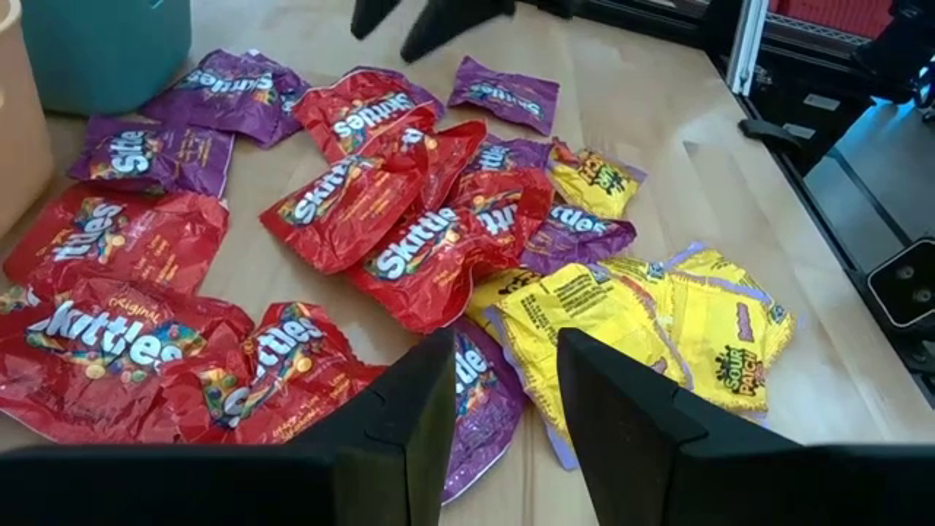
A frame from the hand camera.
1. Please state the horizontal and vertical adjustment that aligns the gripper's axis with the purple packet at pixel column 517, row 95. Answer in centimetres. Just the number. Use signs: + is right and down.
2.6, -5.6
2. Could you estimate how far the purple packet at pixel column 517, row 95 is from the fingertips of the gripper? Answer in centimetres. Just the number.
31.1
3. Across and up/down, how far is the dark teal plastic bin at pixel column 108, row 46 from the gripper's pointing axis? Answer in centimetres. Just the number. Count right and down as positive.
-19.8, -8.1
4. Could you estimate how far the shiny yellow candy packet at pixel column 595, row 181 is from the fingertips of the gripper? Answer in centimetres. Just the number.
22.0
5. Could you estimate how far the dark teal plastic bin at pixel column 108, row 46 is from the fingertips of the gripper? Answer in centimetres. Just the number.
27.3
